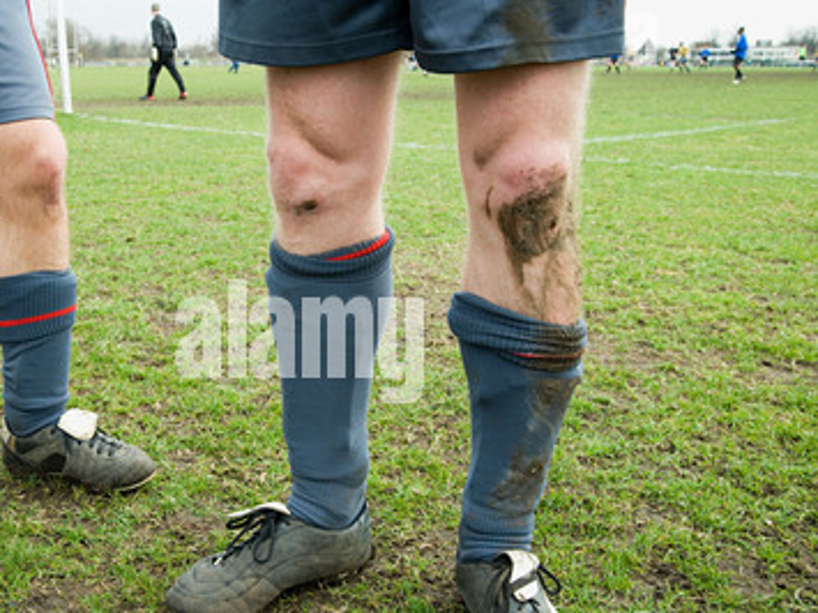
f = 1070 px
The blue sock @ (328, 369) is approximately 0.1 metres in width.
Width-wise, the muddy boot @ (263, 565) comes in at 0.1 metres.
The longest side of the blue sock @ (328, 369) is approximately 0.3 metres.
